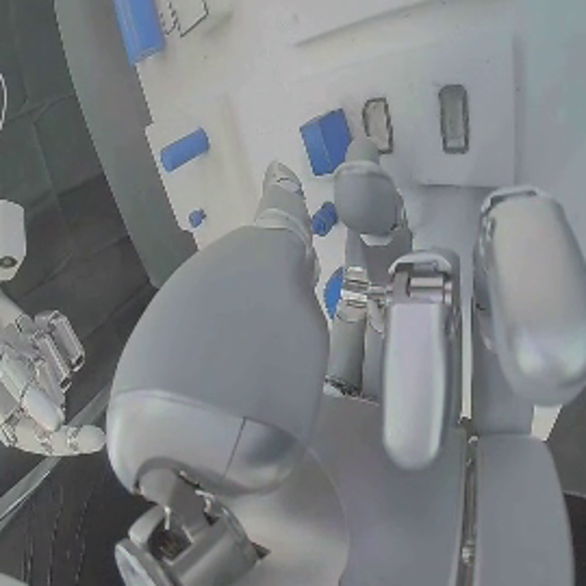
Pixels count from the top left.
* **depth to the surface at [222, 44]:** 6.5 inches
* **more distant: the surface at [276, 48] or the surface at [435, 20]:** the surface at [276, 48]
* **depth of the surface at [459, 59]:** 3.4 inches
